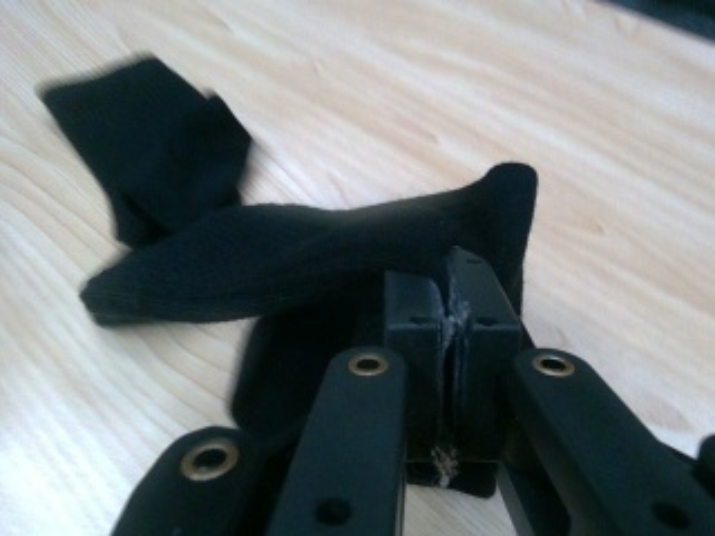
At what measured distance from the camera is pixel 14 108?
0.981 feet

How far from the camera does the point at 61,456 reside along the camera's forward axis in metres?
0.183

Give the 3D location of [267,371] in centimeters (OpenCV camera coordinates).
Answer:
(-3.5, 4.1, 19.2)

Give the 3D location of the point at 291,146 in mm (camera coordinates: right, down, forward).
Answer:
(-36, -67, 268)

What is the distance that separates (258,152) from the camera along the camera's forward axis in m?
0.266

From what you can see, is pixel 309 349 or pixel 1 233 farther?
pixel 1 233

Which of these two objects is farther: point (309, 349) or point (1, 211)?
point (1, 211)

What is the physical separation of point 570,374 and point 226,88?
28.4 cm

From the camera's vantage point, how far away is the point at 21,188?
0.856 ft

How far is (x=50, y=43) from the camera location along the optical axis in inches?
13.22

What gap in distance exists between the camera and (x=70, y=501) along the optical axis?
0.174 m

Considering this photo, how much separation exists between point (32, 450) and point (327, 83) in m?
0.235

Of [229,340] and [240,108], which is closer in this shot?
[229,340]

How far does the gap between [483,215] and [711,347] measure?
0.471ft

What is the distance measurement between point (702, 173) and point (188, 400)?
26.9 centimetres

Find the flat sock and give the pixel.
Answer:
(150,139)

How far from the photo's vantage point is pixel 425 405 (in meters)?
0.081

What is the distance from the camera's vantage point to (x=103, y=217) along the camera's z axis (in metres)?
0.246
